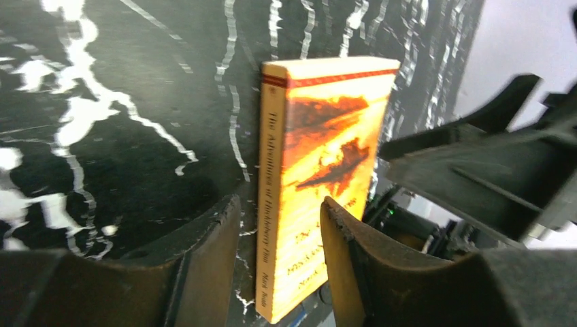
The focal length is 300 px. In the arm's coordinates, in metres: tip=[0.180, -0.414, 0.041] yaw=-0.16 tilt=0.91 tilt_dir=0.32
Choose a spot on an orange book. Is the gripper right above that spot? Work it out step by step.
Orange book: pixel (325, 95)
Where the gripper would land: (245, 184)
Gap right in the picture ≈ 0.039 m
Gap up in the picture ≈ 0.046 m
Picture right, in the arm's axes = (cos(yaw), sin(yaw)) = (cos(-0.16), sin(-0.16)) = (0.987, -0.159)
Picture up, in the arm's axes = (-sin(yaw), cos(yaw)) = (0.159, 0.987)
Move = gap right × picture right + gap up × picture up = 0.039 × (0.987, -0.159) + 0.046 × (0.159, 0.987) = (0.046, 0.039) m
Goal = tip + move = (0.180, -0.414) + (0.046, 0.039) = (0.226, -0.375) m
Length of the move = √(0.046² + 0.039²) = 0.060 m
Lined up (within 0.02 m)? 0.060 ≥ 0.02, so no
